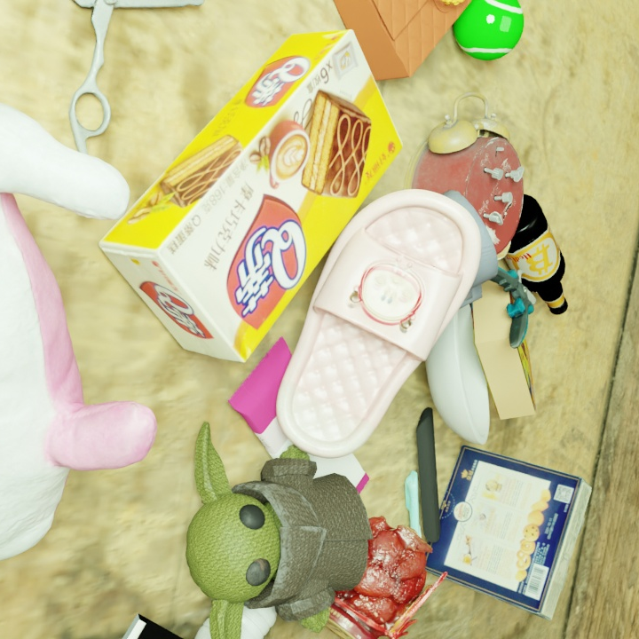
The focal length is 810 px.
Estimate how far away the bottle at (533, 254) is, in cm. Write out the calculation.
Opposite edges: (522, 209), (566, 309)
Physical size across the line of sight ≈ 12.4 cm
Apparent size = sqrt((566 - 522)^2 + (309 - 209)^2) = 109 px
Distance = focal length * physical size / apparent size = 810 * 12.4 / 109 = 92.1 cm
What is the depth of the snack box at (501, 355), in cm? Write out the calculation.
Opposite edges: (483, 284), (519, 417)
Physical size across the line of sight ≈ 14.6 cm
Apparent size = sqrt((519 - 483)^2 + (417 - 284)^2) = 138 px
Distance = focal length * physical size / apparent size = 810 * 14.6 / 138 = 85.7 cm
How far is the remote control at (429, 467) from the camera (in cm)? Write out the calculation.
Opposite edges: (423, 410), (431, 543)
Physical size across the line of sight ≈ 13.7 cm
Apparent size = sqrt((431 - 423)^2 + (543 - 410)^2) = 133 px
Distance = focal length * physical size / apparent size = 810 * 13.7 / 133 = 83.4 cm
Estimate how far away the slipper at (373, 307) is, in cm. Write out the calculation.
Opposite edges: (465, 198), (286, 435)
Physical size across the line of sight ≈ 22.3 cm
Apparent size = sqrt((465 - 286)^2 + (435 - 198)^2) = 297 px
Distance = focal length * physical size / apparent size = 810 * 22.3 / 297 = 60.8 cm
